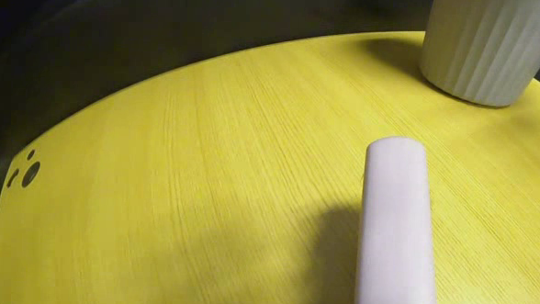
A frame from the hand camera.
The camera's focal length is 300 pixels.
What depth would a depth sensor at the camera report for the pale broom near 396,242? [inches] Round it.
Roughly 4 inches
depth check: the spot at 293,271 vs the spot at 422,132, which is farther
The spot at 422,132
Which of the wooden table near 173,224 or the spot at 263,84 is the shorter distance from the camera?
The wooden table near 173,224
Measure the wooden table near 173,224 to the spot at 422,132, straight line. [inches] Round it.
Roughly 10 inches
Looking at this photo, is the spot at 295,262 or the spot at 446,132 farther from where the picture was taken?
The spot at 446,132
